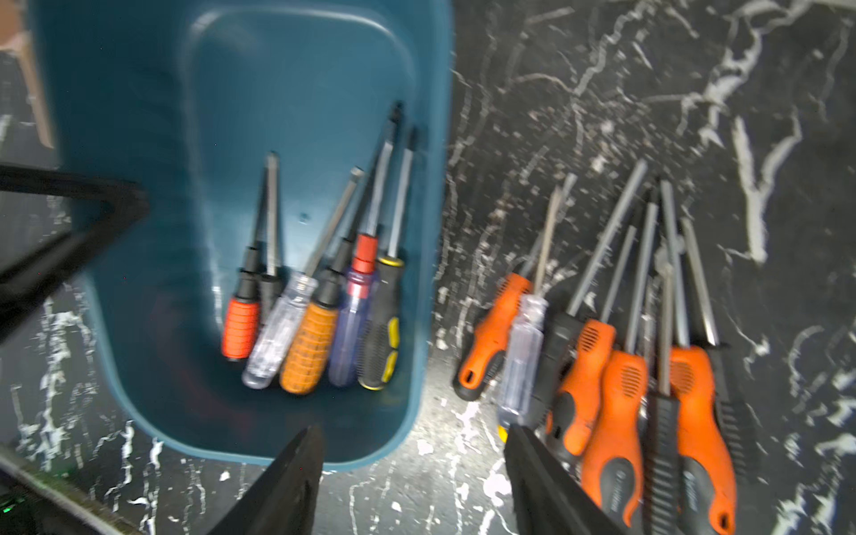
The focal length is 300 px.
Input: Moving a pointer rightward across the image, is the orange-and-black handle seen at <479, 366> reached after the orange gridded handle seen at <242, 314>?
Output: yes
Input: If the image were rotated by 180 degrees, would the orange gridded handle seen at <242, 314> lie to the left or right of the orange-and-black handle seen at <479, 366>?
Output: right
